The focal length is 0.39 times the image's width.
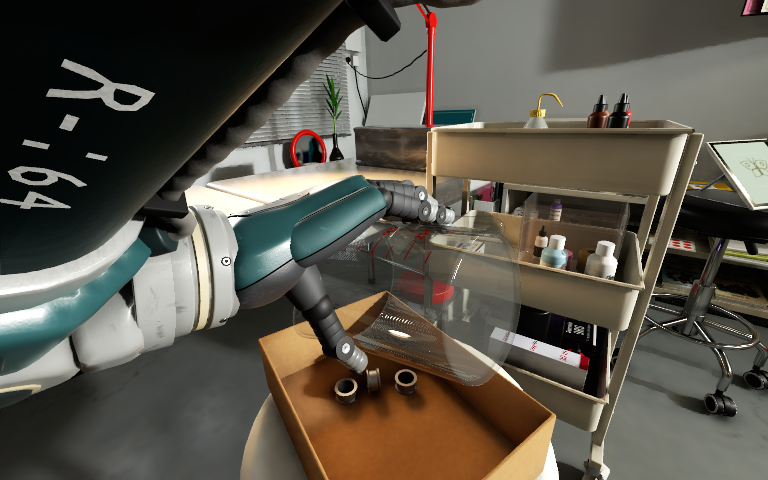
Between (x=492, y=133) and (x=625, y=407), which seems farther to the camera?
(x=625, y=407)

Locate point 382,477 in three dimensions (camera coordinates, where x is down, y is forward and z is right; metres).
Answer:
(0.213, 0.286, -0.001)

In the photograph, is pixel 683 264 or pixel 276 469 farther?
pixel 683 264

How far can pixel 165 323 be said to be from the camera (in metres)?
0.121

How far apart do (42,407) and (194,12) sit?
4.903 ft

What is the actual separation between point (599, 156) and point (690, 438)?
849mm

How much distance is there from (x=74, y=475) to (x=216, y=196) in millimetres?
770

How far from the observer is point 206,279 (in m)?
0.130

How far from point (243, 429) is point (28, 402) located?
0.726 meters

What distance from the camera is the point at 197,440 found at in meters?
0.859

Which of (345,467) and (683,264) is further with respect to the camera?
(683,264)

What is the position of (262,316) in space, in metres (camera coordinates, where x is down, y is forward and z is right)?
(0.332, 1.380, -0.527)

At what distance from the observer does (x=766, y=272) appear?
58.06 inches

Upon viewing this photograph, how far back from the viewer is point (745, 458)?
773 millimetres

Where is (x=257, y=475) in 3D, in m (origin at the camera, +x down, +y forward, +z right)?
(0.218, 0.294, -0.117)

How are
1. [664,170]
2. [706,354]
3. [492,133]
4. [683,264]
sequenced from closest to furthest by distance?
[664,170] → [492,133] → [706,354] → [683,264]

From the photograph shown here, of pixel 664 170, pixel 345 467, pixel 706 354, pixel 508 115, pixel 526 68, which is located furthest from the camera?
pixel 508 115

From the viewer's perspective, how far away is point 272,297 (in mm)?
155

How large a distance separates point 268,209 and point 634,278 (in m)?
0.693

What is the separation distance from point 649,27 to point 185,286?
2129 mm

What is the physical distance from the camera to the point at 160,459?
0.814 m

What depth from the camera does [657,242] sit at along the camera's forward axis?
52.0 centimetres

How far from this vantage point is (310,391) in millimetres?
377
